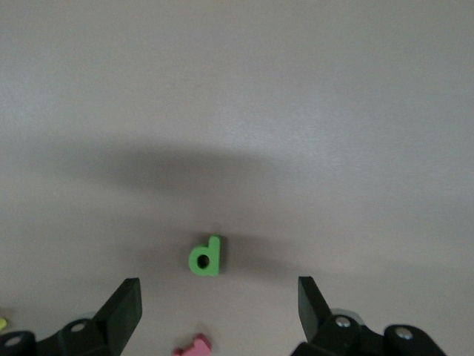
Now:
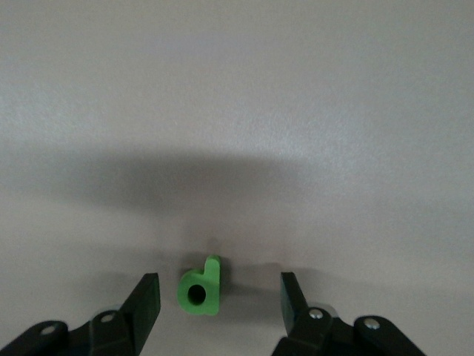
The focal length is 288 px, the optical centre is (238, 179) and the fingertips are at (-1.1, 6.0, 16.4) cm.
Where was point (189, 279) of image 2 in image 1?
[197, 250]
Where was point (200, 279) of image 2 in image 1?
[205, 251]
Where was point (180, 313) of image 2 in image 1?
[190, 273]
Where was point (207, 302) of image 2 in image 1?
[210, 267]
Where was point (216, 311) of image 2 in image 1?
[217, 274]
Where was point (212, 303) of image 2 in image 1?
[214, 268]
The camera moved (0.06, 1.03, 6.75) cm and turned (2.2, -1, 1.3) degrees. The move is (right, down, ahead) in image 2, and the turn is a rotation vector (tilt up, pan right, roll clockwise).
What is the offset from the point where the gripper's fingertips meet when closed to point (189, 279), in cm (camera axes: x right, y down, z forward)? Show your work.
Match in image 1: (197, 250)
Lens distortion: small
Corrected for the turn = (197, 250) rotated by (-2.2, 1, -1.3) degrees = (203, 263)
Parallax in y = 263 - 279 = -16 px
Pixels from centre = 263 - 179 = 84 px
Depth = (focal length * move down - pixels from centre * move ahead) / parallax = (288 * 1.03 - 84 * 6.75) / (-16) = (296.64 - 567) / (-16) = -270.36 / (-16) = 16.9 cm
Right of the camera = (x - centre x) * depth / focal length = (189 - 238) * 16.9 / 288 = -2.9 cm
Down from the camera = (y - centre y) * depth / focal length = (279 - 179) * 16.9 / 288 = 5.9 cm
Offset = (right, down, depth) - fingertips = (-2.9, 5.9, 16.9) - (-1.1, 6.0, 16.4) = (-1.8, -0.1, 0.5) cm
If I closed now, would that point be between the fingertips? maybe
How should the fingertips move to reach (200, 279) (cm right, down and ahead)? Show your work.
Match in image 1: (205, 251)
Lens distortion: small
Corrected for the turn = (205, 251) rotated by (-2.2, 1, -1.3) degrees = (212, 263)
Parallax in y = 263 - 279 = -16 px
Pixels from centre = 263 - 179 = 84 px
Depth = (focal length * move down - pixels from centre * move ahead) / parallax = (288 * 1.03 - 84 * 6.75) / (-16) = (296.64 - 567) / (-16) = -270.36 / (-16) = 16.9 cm
Right of the camera = (x - centre x) * depth / focal length = (200 - 238) * 16.9 / 288 = -2.2 cm
Down from the camera = (y - centre y) * depth / focal length = (279 - 179) * 16.9 / 288 = 5.9 cm
Offset = (right, down, depth) - fingertips = (-2.2, 5.9, 16.9) - (-1.1, 6.0, 16.4) = (-1.1, -0.1, 0.5) cm
If I closed now, would that point be between the fingertips? maybe
